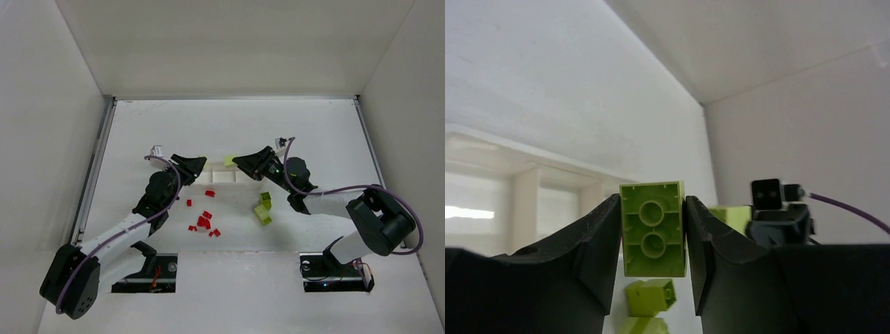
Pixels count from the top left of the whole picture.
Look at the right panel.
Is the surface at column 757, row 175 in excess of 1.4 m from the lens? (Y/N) N
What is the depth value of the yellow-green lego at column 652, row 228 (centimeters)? about 13.6 cm
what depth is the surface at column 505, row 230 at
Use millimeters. about 247 mm
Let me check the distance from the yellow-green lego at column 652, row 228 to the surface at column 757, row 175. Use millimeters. about 747 mm
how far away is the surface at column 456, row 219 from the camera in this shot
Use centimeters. about 21.6 cm
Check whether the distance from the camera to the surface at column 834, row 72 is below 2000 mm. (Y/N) Y
